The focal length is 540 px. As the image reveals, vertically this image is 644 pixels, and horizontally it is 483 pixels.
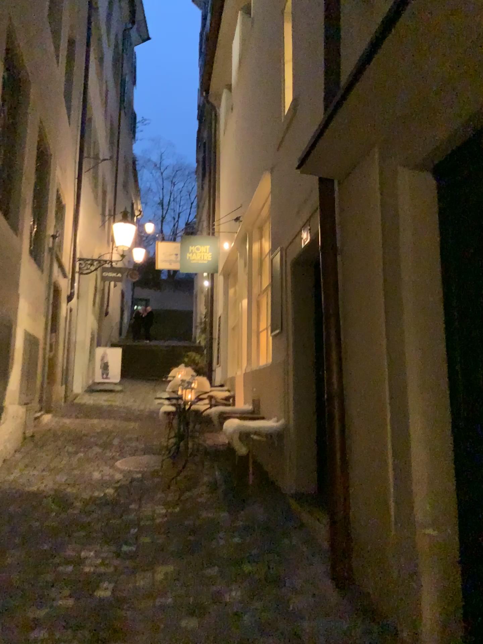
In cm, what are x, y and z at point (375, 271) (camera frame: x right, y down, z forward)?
(65, -21, 259)

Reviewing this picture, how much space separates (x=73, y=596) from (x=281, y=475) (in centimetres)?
212

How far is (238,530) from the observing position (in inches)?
144

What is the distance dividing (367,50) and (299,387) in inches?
115

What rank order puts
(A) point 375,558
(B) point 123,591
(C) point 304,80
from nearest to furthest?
(A) point 375,558 → (B) point 123,591 → (C) point 304,80

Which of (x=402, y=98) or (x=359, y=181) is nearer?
(x=402, y=98)

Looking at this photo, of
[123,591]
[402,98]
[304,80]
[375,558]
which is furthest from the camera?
[304,80]

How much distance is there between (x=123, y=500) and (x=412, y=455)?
2847mm

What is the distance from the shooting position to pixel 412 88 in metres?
2.14

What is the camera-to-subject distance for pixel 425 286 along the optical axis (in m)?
2.31

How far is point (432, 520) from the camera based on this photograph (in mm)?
2164

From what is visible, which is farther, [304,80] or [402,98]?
[304,80]

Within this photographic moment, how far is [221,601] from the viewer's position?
269 centimetres

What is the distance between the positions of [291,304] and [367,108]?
95.4 inches

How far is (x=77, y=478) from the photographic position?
488 centimetres

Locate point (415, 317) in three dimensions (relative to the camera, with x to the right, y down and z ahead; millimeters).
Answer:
(754, 8, 2318)

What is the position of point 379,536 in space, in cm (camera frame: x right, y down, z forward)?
(65, 102, 249)

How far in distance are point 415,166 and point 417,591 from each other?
68.9 inches

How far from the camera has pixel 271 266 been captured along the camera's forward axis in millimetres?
4973

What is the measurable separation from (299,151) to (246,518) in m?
2.83

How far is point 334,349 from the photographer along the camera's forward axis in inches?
117

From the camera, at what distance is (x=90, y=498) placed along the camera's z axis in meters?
4.36
